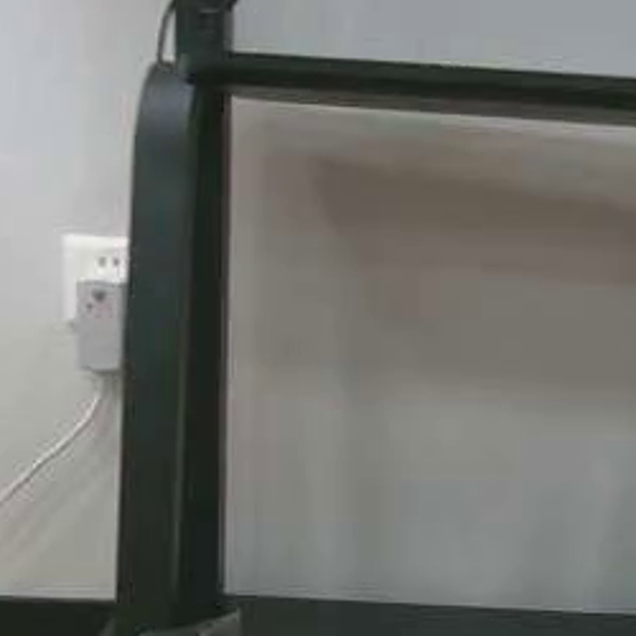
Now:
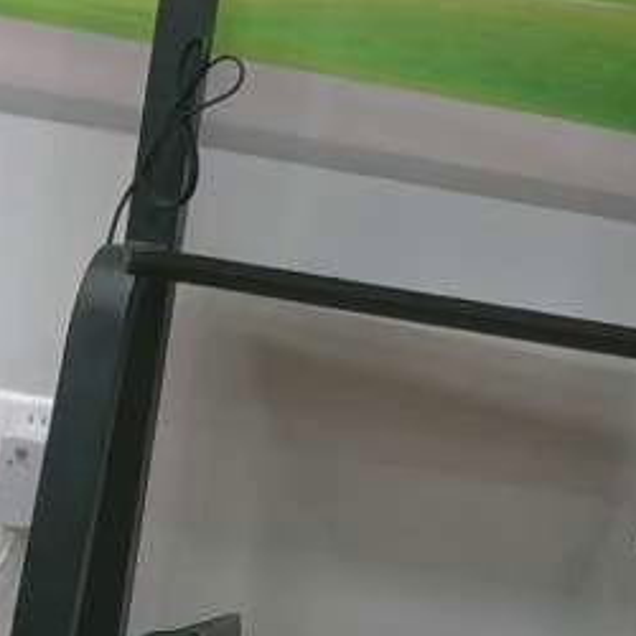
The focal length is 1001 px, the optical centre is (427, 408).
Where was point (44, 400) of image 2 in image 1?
[115, 241]
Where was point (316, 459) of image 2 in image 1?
[394, 273]
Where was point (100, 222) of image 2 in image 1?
[147, 42]
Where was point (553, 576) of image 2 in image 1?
out of view
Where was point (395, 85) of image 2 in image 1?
out of view
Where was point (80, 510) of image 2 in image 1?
[172, 330]
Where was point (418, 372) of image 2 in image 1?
[489, 173]
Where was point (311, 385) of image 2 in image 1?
[381, 197]
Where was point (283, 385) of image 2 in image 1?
[352, 200]
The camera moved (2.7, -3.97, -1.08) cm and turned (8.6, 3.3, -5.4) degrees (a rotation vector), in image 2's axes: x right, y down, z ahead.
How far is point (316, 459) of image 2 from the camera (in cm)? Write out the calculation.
Match in image 1: (394, 273)
Lens distortion: small
Without the rotation = (394, 273) rotated by (-8.6, -3.3, 5.4) degrees = (342, 418)
Parallax in y = 418 - 459 = -41 px
Pixels from centre = 418 - 408 = 10 px
Depth = (focal length * move down - pixels from centre * move ahead) / parallax = (1001 * (-3.97) - 10 * (-1.08)) / (-41) = (-3973.97 - (-10.8)) / (-41) = -3963.17 / (-41) = 96.7 cm
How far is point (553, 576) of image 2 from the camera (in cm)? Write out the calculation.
Match in image 1: out of view, so can't triangulate
Estimated depth: about 101.7 cm
